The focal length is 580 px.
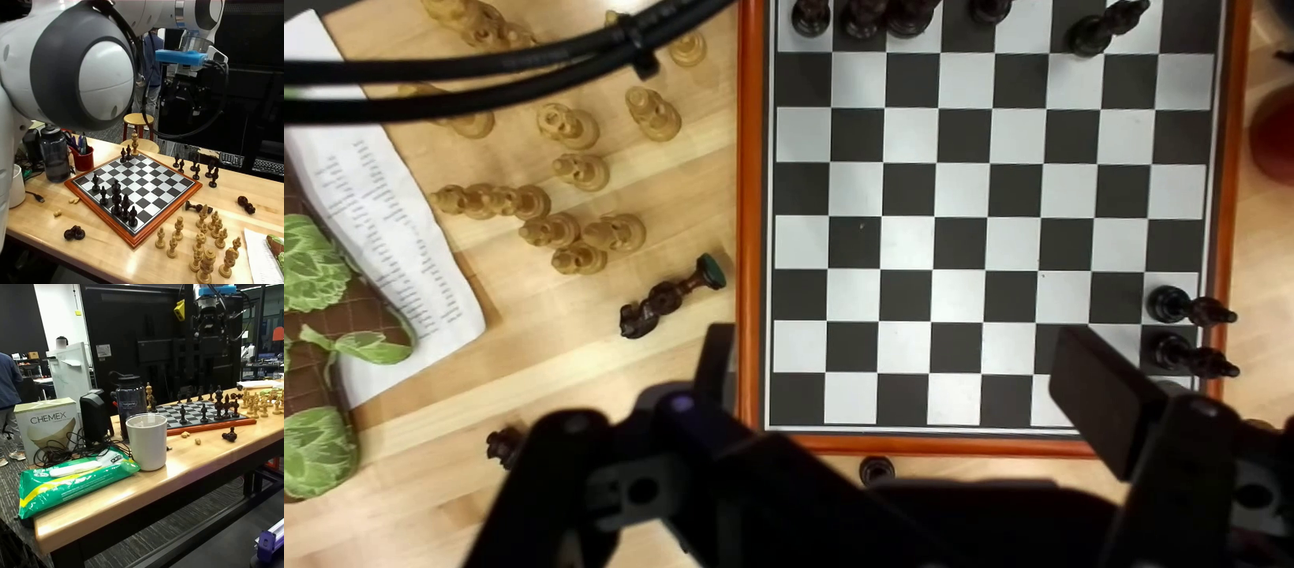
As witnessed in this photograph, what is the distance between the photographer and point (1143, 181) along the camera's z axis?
428mm

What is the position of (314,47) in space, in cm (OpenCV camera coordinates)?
(-36.1, -17.9, 44.0)

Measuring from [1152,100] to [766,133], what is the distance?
0.283 m

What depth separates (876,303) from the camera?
43.7 cm

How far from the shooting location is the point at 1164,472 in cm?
8.9

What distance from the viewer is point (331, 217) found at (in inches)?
17.78

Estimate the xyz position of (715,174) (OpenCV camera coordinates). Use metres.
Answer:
(-0.059, -0.084, 0.448)

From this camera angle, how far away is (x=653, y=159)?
0.447 m

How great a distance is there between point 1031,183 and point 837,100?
15.6 cm

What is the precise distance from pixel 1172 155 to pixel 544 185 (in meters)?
0.473

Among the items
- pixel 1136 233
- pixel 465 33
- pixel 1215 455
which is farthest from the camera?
pixel 1136 233

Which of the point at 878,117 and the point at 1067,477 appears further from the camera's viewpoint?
the point at 1067,477

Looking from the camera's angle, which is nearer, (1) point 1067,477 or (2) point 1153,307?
(2) point 1153,307

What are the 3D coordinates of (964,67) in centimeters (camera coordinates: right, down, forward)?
(12.8, -15.7, 42.1)

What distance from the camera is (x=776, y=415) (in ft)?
1.460

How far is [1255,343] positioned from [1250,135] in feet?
0.529

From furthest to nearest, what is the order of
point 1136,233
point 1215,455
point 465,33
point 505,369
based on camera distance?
point 505,369
point 1136,233
point 465,33
point 1215,455

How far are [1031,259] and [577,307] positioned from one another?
1.156 ft

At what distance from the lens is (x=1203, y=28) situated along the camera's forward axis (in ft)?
1.376

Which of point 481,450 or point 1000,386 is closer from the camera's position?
point 1000,386

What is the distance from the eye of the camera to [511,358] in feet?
1.519

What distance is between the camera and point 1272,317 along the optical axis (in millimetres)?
454

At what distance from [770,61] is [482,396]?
0.347m
